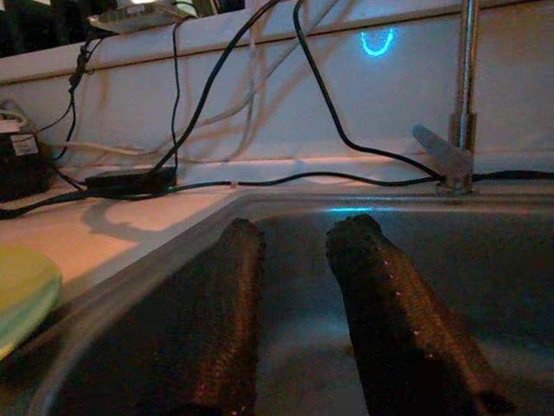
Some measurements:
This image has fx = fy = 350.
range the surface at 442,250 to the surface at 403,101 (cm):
19
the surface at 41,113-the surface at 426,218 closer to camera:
surface at 426,218
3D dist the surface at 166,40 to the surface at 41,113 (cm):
32
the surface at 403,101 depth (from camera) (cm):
44
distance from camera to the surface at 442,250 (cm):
37
